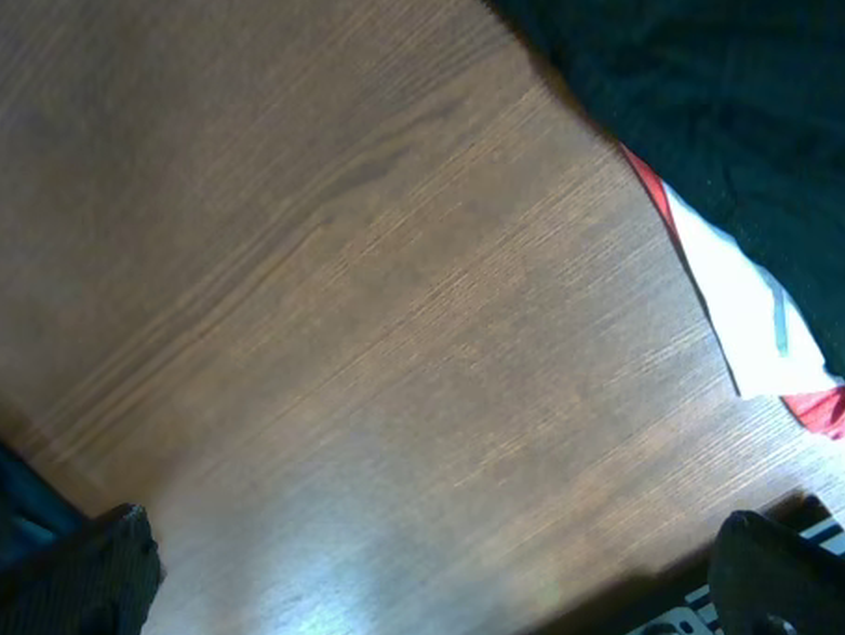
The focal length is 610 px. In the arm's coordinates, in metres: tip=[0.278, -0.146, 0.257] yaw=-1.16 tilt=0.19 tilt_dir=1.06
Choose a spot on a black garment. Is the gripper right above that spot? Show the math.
Black garment: at (821, 105)
Going straight down, the gripper lands at: (490, 252)
Offset right in the picture ≈ 0.159 m
Offset up in the picture ≈ 0.079 m
Picture right, in the arm's axes = (cos(yaw), sin(yaw)) = (cos(-1.16), sin(-1.16)) = (0.399, -0.917)
Picture up, in the arm's axes = (-sin(yaw), cos(yaw)) = (0.917, 0.399)
Move = offset right × picture right + offset up × picture up = 0.159 × (0.399, -0.917) + 0.079 × (0.917, 0.399) = (0.136, -0.114) m
Target = tip + move = (0.278, -0.146) + (0.136, -0.114) = (0.414, -0.260) m
Distance to move = √(0.136² + (-0.114)²) = 0.177 m
Lined up (within 0.02 m)? 0.177 ≥ 0.02, so no
